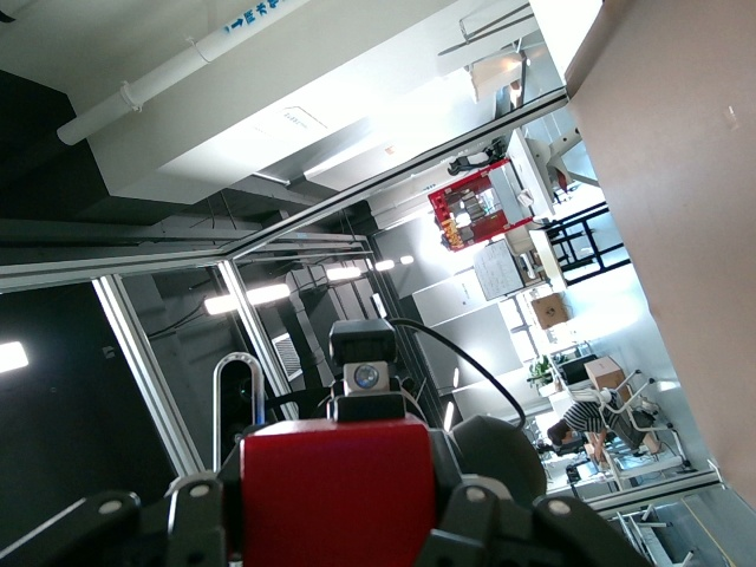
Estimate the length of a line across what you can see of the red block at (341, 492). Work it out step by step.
Real size ≈ 5.1 cm
Edge pixels: (243, 495), (434, 491)
Size in pixels = sqrt((434 - 243)^2 + (495 - 491)^2) = 191 px
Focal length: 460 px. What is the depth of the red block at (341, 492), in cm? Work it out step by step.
Depth = focal length * real size / size in pixels = 460 * 5.1 / 191 = 12.3 cm
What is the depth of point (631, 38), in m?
0.790
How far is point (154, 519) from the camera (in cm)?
11.0
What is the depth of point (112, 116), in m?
3.007
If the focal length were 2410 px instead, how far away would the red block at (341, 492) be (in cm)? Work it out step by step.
Depth = focal length * real size / size in pixels = 2410 * 5.1 / 191 = 64.4 cm
